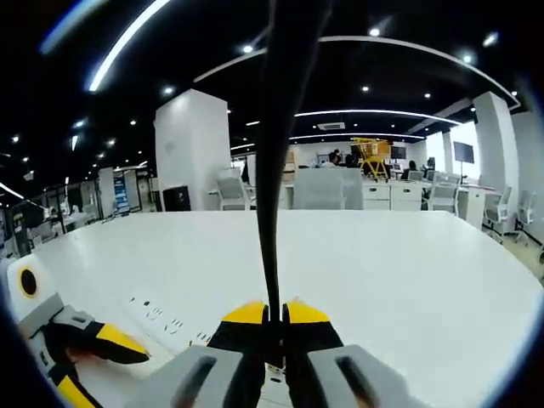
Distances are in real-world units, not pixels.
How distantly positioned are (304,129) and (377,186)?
449.7 centimetres

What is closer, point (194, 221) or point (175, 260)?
point (175, 260)

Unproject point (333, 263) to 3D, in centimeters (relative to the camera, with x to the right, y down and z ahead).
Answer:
(9.7, 7.8, 27.7)

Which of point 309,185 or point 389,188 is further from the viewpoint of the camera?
point 389,188

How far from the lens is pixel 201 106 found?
8.034 feet

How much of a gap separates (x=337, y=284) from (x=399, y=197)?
75.54 inches

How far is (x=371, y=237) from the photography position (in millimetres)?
356

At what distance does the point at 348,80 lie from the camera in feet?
8.912

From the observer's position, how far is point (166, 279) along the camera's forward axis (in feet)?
0.831

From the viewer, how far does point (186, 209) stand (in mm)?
2498

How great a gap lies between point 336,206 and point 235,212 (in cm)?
65.3

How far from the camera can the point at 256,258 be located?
32.1 centimetres

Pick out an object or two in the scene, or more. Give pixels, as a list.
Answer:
- black cable [270,170]

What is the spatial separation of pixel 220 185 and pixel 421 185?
253.8 centimetres

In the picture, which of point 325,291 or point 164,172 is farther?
point 164,172

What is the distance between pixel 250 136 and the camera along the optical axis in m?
5.210

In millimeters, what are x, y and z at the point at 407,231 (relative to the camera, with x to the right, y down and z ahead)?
(328, 39, 352)

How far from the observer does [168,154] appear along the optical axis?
2.580 meters
